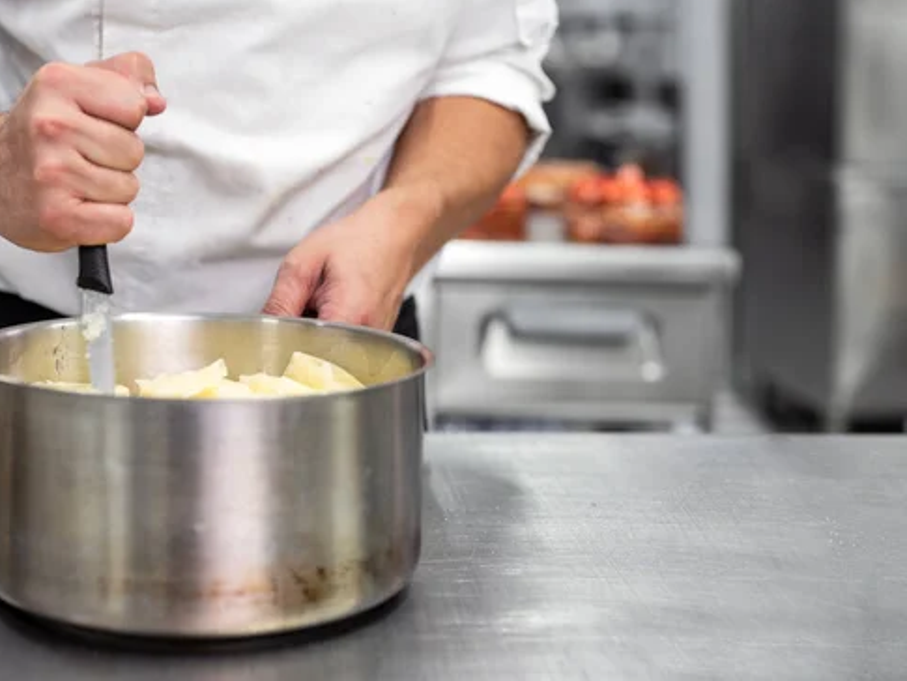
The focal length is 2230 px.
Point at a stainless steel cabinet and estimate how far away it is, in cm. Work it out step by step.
Pixel: (582, 332)
Edges: (432, 332), (728, 332)
Size in pixels = 728 − 432 = 296 px
Physical size ≈ 40.8 cm
Distance = focal length × physical size / size in pixels = 2230 × 40.8 / 296 = 307.4 cm
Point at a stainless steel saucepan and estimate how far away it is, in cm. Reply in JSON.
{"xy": [195, 479], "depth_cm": 110.5}
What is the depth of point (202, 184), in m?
1.579
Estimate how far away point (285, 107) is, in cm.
157.9
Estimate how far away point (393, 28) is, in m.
1.605
